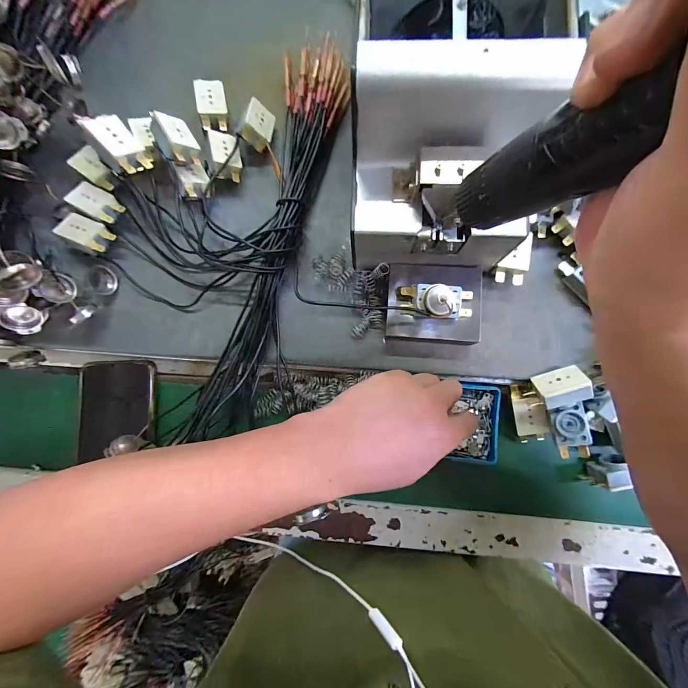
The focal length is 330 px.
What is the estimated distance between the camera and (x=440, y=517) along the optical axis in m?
0.317

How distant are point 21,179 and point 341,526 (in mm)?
470

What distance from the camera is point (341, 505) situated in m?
0.323

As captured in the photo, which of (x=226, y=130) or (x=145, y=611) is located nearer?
(x=226, y=130)

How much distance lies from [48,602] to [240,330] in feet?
0.665

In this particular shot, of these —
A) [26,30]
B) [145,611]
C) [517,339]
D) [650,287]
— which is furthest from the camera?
[145,611]

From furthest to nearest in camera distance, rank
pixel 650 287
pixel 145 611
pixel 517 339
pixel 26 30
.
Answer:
pixel 145 611
pixel 26 30
pixel 517 339
pixel 650 287

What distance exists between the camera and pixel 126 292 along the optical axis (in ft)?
1.058

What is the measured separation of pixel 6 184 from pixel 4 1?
0.147 metres

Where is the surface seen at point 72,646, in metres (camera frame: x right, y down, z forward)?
(-0.446, 0.496, 0.536)

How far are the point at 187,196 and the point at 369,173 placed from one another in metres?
0.180

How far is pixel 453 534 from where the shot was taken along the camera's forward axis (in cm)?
31.5

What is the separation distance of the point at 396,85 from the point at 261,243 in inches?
6.43

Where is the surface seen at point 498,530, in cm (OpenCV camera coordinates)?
(14.8, 17.9, 31.4)

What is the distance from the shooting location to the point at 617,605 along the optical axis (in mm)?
478

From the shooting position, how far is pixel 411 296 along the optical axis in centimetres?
28.5

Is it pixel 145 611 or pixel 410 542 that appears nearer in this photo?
pixel 410 542

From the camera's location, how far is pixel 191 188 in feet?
1.010

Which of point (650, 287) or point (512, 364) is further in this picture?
point (512, 364)

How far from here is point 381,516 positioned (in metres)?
0.320

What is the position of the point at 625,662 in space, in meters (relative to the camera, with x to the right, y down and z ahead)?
(0.215, 0.243, 0.249)

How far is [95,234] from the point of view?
0.307 metres

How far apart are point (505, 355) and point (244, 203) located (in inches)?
11.74
